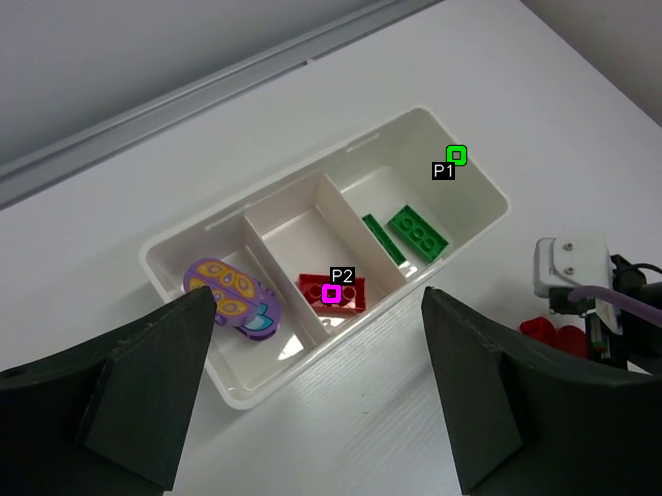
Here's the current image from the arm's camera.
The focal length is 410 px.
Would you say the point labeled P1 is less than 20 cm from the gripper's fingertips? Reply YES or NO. NO
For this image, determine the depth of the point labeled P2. 39.0 cm
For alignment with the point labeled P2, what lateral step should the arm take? right by 0.5 cm
